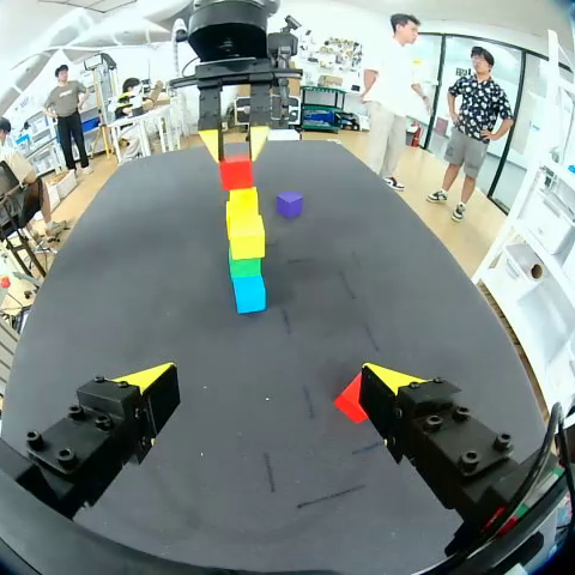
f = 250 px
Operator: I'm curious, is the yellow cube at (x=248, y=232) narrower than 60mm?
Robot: Yes.
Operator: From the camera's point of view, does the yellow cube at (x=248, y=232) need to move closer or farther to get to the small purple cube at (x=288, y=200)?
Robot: Farther.
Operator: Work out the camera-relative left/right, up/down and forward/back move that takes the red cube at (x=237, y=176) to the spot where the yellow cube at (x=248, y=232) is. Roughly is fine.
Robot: 14mm right; 61mm down; 16mm back.
